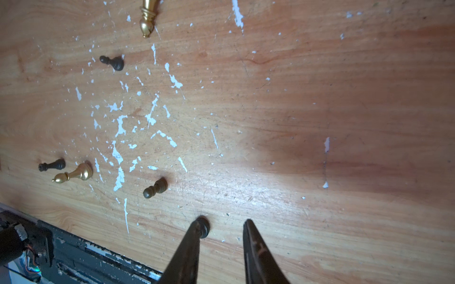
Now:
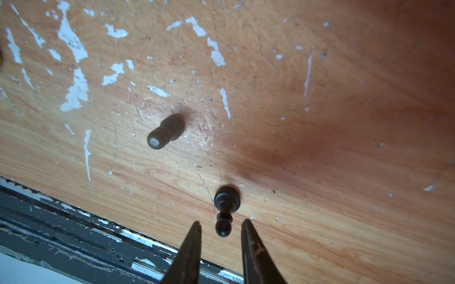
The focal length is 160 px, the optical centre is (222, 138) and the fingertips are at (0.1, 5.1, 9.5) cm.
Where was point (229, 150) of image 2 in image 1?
[192, 191]
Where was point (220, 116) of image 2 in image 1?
[182, 172]
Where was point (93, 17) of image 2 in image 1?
[124, 143]
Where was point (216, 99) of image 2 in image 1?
[178, 163]
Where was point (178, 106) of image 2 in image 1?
[162, 172]
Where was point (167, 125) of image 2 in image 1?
[155, 184]
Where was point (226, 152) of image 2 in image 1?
[191, 193]
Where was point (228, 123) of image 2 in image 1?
[187, 175]
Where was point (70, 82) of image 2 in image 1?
[117, 174]
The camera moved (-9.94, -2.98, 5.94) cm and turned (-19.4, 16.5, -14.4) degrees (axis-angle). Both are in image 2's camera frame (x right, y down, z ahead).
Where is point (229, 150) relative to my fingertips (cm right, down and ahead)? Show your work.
Match in image 1: (192, 191)
Lens distortion: small
Corrected for the turn = (192, 191) rotated by (19.4, -16.5, 14.4) degrees = (136, 122)
Shift in x = 136 − 229 = -93 px
Pixels from centre = 136 − 222 = -86 px
Depth = (focal length × move right − pixels from centre × move ahead) / shift = (160 × (-9.94) − (-86) × 5.94) / (-93) = (-1590.4 − (-510.84)) / (-93) = -1079.56 / (-93) = 11.6 cm
Right of the camera = (x − centre x) × depth / focal length = (229 − 222) × 11.6 / 160 = 0.5 cm
Down from the camera = (y − centre y) × depth / focal length = (150 − 138) × 11.6 / 160 = 0.9 cm
From the fingertips = (right, down, depth) − fingertips = (0.5, 0.9, 11.6) − (0.1, 5.1, 9.5) = (0.4, -4.2, 2.1) cm
Between the fingers? no
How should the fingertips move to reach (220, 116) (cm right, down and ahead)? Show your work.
Match in image 1: (182, 172)
Lens distortion: small
Corrected for the turn = (182, 172) rotated by (19.4, -16.5, 14.4) degrees = (127, 99)
Shift in x = 127 − 220 = -93 px
Pixels from centre = 127 − 222 = -95 px
Depth = (focal length × move right − pixels from centre × move ahead) / shift = (160 × (-9.94) − (-95) × 5.94) / (-93) = (-1590.4 − (-564.3)) / (-93) = -1026.1 / (-93) = 11.0 cm
Right of the camera = (x − centre x) × depth / focal length = (220 − 222) × 11.0 / 160 = -0.1 cm
Down from the camera = (y − centre y) × depth / focal length = (116 − 138) × 11.0 / 160 = -1.5 cm
From the fingertips = (right, down, depth) − fingertips = (-0.1, -1.5, 11.0) − (0.1, 5.1, 9.5) = (-0.2, -6.6, 1.5) cm
Between the fingers? no
